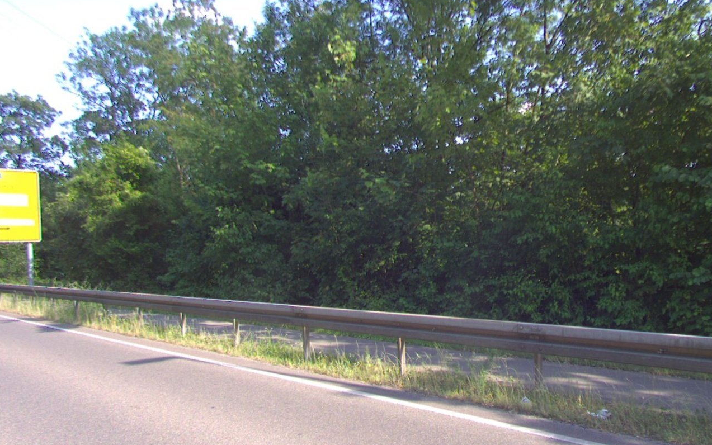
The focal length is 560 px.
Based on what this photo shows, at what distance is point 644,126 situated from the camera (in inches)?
337

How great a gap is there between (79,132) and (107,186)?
23474mm

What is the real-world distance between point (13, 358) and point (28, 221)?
22604 millimetres

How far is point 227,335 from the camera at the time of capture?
1191cm

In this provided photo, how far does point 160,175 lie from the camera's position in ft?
78.8

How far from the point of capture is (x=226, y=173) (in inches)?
665

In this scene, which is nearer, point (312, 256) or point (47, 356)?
point (47, 356)

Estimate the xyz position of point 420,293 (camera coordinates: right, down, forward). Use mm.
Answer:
(1425, 1514, 12005)

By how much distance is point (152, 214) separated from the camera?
23116mm

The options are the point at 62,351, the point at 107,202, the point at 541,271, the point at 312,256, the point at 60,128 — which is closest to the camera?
the point at 62,351

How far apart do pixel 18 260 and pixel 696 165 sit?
1686 inches

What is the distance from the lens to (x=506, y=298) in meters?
9.59

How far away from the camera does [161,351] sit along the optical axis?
377 inches

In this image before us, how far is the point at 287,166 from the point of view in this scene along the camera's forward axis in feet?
58.2

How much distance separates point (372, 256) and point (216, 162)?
724 cm

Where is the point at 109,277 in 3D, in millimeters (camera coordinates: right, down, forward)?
(-10222, 2266, 24442)

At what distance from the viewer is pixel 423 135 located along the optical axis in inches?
487

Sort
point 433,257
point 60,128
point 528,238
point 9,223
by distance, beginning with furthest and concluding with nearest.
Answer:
point 60,128 → point 9,223 → point 433,257 → point 528,238

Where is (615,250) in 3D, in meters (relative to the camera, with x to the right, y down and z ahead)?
(4.05, 0.42, 8.35)

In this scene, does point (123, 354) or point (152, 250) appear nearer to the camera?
point (123, 354)

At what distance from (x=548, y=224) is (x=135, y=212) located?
18.0 metres

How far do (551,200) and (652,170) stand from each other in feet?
6.75
